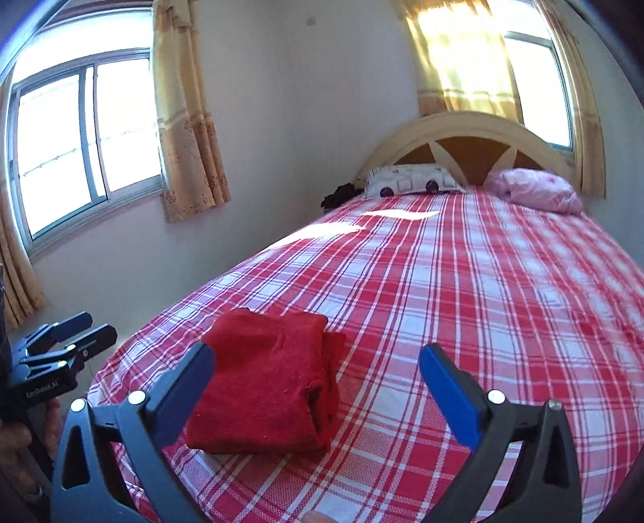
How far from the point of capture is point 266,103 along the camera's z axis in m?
1.595

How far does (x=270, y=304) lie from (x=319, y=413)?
309 millimetres

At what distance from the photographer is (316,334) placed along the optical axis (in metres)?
0.327

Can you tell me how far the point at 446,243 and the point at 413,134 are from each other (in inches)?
49.69

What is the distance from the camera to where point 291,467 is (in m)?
0.211

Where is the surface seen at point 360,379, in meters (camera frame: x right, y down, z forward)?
(0.063, 0.144, 0.312)

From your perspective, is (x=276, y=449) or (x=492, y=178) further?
(x=492, y=178)

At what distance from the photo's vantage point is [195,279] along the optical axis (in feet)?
4.566

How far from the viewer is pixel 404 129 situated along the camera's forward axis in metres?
1.482

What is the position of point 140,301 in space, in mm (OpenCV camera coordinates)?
(-966, 147, 1111)

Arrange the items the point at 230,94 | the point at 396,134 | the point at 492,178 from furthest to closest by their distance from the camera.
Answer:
the point at 396,134
the point at 230,94
the point at 492,178

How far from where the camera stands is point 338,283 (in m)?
0.557

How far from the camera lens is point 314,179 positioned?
2.120 metres

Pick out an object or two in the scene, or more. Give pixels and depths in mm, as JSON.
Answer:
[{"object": "headboard", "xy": [475, 133], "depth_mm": 1198}]

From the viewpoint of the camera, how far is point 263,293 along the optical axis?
565 millimetres

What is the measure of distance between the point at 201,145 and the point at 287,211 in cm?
98.1

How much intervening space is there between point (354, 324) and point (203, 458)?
12.86 inches

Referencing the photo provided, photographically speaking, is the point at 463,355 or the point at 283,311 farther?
the point at 283,311
